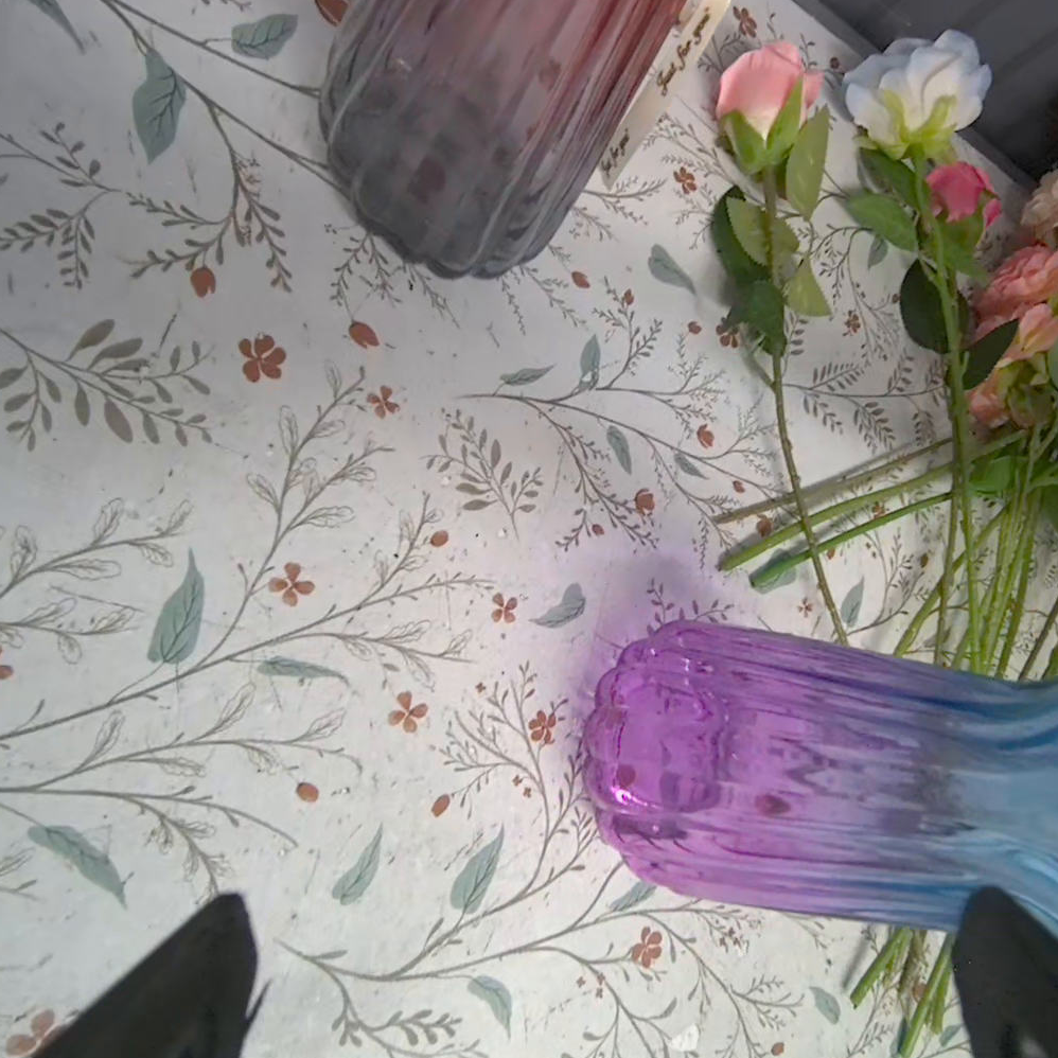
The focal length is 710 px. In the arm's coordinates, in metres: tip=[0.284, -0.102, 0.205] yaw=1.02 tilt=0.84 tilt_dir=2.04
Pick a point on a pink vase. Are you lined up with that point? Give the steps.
Pink vase: at (509, 21)
Where the gripper would land, going straight down: (324, 786)
Error right in the image ≈ 0.010 m
Error up in the image ≈ 0.200 m
Image right, in the arm's axes = (cos(yaw), sin(yaw)) = (cos(1.02), sin(1.02)) = (0.523, 0.852)
Image up, in the arm's axes = (-sin(yaw), cos(yaw)) = (-0.852, 0.523)
Move = error right · image right + error up · image up = 0.010 · (0.523, 0.852) + 0.200 · (-0.852, 0.523) = (-0.165, 0.113) m
Goal = tip + move = (0.284, -0.102) + (-0.165, 0.113) = (0.119, 0.011) m
Distance to move = √((-0.165)² + 0.113²) = 0.200 m
Lined up (within 0.02 m)? 0.200 ≥ 0.02, so no
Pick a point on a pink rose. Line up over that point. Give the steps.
Pink rose: at (756, 83)
Where the gripper would land, going straight down: (324, 786)
Error right in the image ≈ 0.185 m
Error up in the image ≈ 0.328 m
Image right, in the arm's axes = (cos(yaw), sin(yaw)) = (cos(1.02), sin(1.02)) = (0.523, 0.852)
Image up, in the arm's axes = (-sin(yaw), cos(yaw)) = (-0.852, 0.523)
Move = error right · image right + error up · image up = 0.185 · (0.523, 0.852) + 0.328 · (-0.852, 0.523) = (-0.183, 0.329) m
Goal = tip + move = (0.284, -0.102) + (-0.183, 0.329) = (0.101, 0.227) m
Distance to move = √((-0.183)² + 0.329²) = 0.376 m
Already lined up (within 0.02 m)? 0.376 ≥ 0.02, so no
